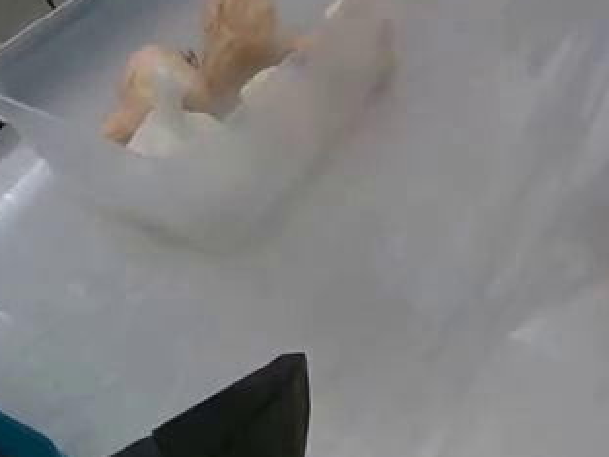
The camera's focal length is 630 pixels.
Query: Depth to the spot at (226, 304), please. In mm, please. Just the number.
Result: 285
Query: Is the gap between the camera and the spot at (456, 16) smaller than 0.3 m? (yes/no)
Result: No
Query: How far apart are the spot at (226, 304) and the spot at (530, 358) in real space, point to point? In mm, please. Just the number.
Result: 133
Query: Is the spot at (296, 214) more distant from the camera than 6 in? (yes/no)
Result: Yes
